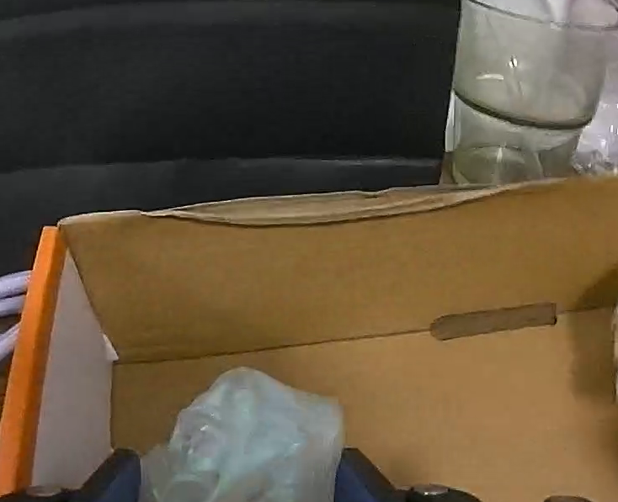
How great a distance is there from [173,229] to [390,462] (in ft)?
0.351

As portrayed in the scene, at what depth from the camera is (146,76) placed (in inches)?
8.14

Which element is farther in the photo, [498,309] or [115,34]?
[498,309]

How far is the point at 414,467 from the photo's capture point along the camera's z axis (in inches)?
8.01

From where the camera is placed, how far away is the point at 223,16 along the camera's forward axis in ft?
0.643

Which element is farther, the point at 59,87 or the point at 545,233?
the point at 545,233

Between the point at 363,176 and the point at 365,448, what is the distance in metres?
0.099

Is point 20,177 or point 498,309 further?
point 498,309

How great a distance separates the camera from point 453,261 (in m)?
0.228

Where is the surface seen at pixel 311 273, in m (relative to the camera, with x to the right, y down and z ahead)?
(0.001, 0.008, 0.222)

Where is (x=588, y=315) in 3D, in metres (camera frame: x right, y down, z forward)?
(0.124, 0.026, 0.258)

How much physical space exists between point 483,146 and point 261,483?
22.3 cm

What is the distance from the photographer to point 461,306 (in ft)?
0.802

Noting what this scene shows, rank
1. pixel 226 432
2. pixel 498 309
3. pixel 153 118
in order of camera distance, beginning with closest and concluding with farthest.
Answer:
pixel 226 432, pixel 153 118, pixel 498 309

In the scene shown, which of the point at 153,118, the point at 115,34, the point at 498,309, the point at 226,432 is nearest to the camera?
the point at 226,432

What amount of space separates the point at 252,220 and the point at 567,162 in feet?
0.629

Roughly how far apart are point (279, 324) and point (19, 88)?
131mm

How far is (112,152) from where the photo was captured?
8.81 inches

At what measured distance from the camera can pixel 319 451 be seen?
138mm

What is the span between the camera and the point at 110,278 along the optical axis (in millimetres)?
208

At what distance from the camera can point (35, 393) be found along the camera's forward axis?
0.464 feet

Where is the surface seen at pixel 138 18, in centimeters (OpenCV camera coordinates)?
(-5.4, -7.8, 19.4)

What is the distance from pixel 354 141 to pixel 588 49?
0.415 ft
